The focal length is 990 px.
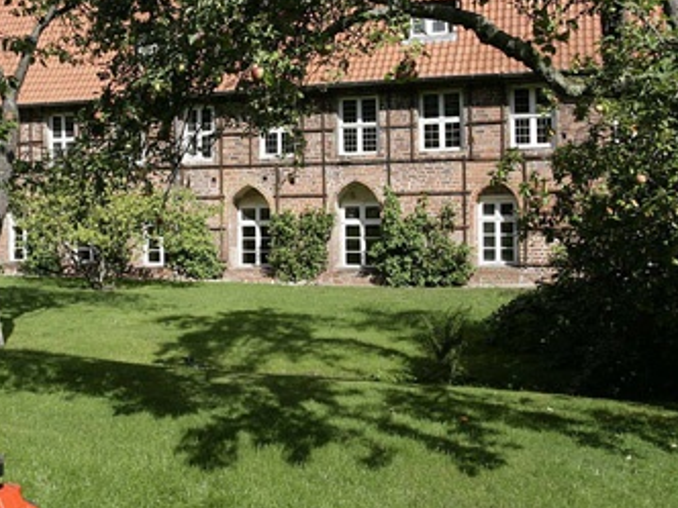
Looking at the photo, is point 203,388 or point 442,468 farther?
point 203,388

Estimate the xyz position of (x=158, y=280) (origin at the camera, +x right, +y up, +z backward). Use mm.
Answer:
(-4549, -644, -24878)

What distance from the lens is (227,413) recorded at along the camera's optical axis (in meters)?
8.57

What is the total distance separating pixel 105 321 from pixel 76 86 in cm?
1072

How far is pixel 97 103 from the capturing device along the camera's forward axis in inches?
286

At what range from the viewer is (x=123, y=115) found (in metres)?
6.94

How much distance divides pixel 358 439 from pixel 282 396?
1.83 metres

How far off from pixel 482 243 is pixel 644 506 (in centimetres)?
1673

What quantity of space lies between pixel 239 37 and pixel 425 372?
724cm

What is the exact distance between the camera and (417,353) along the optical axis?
554 inches

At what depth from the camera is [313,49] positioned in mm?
6315

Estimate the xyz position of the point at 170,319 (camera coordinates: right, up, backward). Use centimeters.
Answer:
(-297, -113, -1751)

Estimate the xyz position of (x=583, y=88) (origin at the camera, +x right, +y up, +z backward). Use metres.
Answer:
(1.65, 1.12, -6.66)

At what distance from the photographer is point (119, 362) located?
1206 cm

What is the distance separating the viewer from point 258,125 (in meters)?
7.51

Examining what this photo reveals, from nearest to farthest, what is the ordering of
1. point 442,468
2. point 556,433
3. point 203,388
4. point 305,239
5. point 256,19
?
1. point 256,19
2. point 442,468
3. point 556,433
4. point 203,388
5. point 305,239

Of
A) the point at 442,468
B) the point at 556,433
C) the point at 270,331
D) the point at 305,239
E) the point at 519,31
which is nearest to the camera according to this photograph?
the point at 442,468

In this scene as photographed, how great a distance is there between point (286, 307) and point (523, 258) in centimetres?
606

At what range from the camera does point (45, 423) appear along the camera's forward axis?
817 cm

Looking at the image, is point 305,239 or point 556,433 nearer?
point 556,433

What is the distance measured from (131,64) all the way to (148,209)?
15388 millimetres

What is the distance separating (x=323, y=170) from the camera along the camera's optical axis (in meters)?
23.7

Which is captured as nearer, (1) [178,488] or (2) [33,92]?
(1) [178,488]
